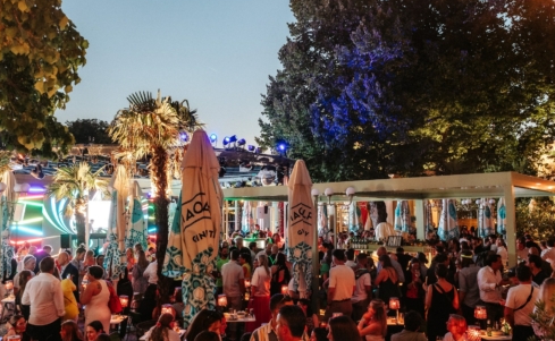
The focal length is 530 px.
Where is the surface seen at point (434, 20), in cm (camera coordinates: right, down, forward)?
(616, -592, 2122)

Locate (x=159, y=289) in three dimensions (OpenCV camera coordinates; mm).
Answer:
(-2388, 2410, 10528)

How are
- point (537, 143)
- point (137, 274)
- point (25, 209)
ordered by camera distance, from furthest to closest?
point (537, 143) → point (25, 209) → point (137, 274)

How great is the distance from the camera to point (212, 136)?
59.8 ft

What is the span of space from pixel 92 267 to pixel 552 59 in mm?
20681

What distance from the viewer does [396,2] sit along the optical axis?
69.7ft

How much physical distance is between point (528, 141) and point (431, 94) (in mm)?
6504

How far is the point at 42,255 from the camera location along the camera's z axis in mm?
12901

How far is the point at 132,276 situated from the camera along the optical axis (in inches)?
445

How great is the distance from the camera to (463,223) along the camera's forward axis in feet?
104

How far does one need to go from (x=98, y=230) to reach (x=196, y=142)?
1641 cm

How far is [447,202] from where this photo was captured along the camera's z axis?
20706 mm

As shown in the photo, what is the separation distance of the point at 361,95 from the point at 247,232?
30.5ft

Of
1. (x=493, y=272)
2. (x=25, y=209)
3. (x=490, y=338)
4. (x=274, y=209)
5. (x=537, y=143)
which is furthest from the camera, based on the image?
(x=274, y=209)

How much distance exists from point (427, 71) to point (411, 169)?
3.91 meters

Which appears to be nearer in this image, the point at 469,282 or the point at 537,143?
the point at 469,282

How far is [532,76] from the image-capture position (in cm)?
2196

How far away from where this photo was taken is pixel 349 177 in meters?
21.2

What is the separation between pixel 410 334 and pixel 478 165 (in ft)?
65.8

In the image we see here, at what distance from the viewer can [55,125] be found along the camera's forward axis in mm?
6099

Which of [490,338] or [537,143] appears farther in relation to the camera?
[537,143]

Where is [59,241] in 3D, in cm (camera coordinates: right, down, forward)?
(-930, 305, 2192)

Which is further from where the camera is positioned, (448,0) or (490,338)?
(448,0)
